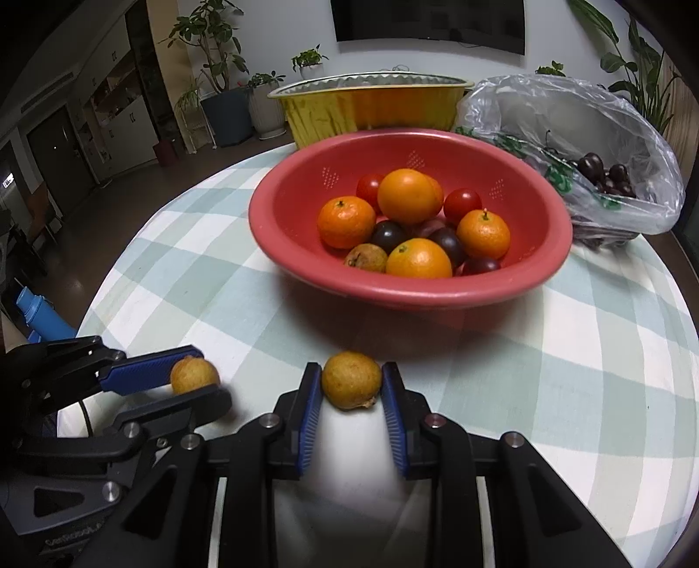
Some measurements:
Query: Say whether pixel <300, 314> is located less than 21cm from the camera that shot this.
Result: yes
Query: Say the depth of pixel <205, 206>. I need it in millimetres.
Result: 270mm
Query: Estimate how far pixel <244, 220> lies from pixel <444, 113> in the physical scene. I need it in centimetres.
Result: 22.6cm
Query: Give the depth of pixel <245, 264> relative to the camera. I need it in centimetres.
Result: 19.5cm
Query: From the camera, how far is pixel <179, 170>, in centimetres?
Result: 188.6cm
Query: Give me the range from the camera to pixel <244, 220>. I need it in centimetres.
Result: 23.4cm
